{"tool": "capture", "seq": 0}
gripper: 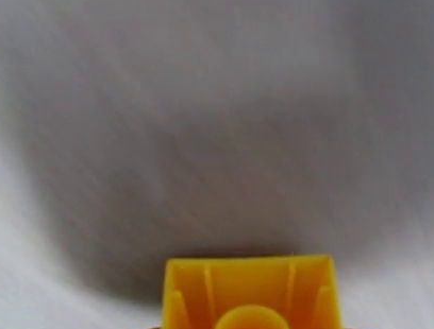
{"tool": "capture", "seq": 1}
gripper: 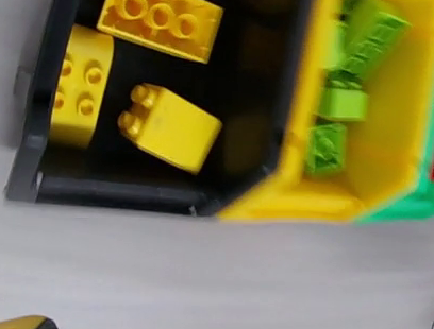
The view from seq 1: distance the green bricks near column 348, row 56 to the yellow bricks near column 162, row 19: 0.131 m
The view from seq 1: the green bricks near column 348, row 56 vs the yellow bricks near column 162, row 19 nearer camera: the yellow bricks
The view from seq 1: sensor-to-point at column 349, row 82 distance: 0.293 m
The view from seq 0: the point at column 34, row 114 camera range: 0.064 m
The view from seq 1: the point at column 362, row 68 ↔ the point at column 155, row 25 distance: 0.155 m
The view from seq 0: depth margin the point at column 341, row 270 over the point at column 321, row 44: 0.036 m
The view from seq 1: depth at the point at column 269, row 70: 0.211 m
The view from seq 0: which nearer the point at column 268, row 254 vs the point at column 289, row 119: the point at column 289, row 119
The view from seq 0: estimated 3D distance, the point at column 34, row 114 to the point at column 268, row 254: 0.054 m
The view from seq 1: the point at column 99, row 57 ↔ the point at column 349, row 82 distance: 0.171 m
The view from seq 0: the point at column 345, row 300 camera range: 0.108 m
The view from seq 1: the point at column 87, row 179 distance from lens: 0.199 m
